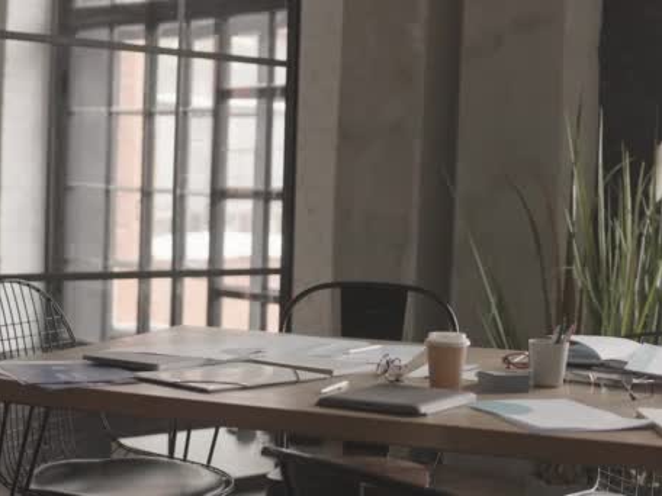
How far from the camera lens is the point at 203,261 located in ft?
13.9

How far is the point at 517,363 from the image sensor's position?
2273mm

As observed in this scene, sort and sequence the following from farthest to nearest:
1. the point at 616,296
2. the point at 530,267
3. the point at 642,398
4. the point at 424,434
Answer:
1. the point at 530,267
2. the point at 616,296
3. the point at 642,398
4. the point at 424,434

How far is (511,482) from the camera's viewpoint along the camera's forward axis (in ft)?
12.7

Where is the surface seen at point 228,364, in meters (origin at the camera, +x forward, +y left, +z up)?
(2.18, 0.20, -0.23)

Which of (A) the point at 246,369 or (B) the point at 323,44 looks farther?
(B) the point at 323,44

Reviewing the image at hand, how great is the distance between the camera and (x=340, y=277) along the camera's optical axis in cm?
433

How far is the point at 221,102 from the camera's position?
4.20m

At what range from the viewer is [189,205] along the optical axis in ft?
13.7

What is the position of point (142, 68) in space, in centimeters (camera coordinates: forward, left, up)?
(400, 69, 65)

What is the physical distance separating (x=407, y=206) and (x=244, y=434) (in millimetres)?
1111

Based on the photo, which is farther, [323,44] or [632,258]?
[323,44]

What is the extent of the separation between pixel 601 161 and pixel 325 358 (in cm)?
197

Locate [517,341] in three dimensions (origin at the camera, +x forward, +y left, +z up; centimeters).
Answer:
(405, -69, -35)

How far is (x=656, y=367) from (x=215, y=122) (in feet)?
7.90

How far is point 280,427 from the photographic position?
1755 millimetres

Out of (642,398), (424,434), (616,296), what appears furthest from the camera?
(616,296)

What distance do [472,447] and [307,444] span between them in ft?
7.90

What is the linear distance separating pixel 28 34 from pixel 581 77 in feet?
6.52

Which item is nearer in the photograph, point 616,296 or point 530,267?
point 616,296

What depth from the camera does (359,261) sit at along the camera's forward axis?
435 centimetres

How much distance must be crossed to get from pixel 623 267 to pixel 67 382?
7.17ft

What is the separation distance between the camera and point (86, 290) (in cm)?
391
